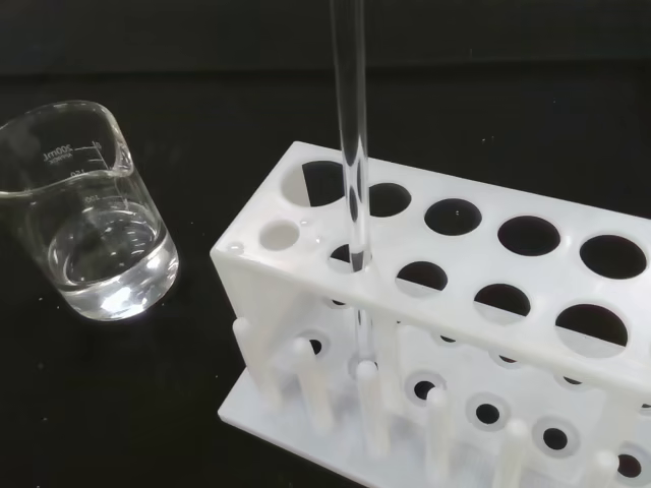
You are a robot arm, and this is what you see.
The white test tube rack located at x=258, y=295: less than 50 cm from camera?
Yes

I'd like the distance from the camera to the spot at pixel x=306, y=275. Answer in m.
About 0.229 m

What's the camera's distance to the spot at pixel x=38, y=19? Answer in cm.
About 58.9 cm

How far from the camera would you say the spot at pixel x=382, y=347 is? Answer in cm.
About 23.7 cm

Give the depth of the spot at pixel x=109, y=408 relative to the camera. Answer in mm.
About 304 mm

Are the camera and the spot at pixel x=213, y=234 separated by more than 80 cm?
No

